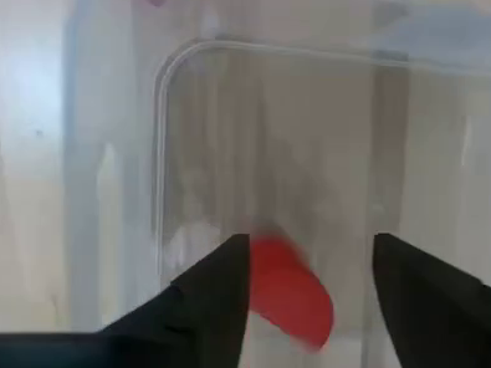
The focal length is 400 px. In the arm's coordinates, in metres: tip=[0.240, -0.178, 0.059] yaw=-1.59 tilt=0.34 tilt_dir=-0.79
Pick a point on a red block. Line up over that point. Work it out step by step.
Red block: at (289, 305)
Going straight down, the gripper lands at: (266, 217)
Offset right in the picture: about 0.004 m
Offset up in the picture: about -0.027 m
Picture right, in the arm's axes = (cos(yaw), sin(yaw)) = (cos(-1.59), sin(-1.59)) = (-0.019, -1.000)
Picture up, in the arm's axes = (-sin(yaw), cos(yaw)) = (1.000, -0.019)
Move = offset right * picture right + offset up * picture up = 0.004 * (-0.019, -1.000) + (-0.027) * (1.000, -0.019) = (-0.027, -0.003) m
Goal = tip + move = (0.240, -0.178) + (-0.027, -0.003) = (0.213, -0.181) m
Length of the move = sqrt((-0.027)^2 + (-0.003)^2) = 0.027 m
Lined up already (within 0.02 m)? 0.027 >= 0.02, so no
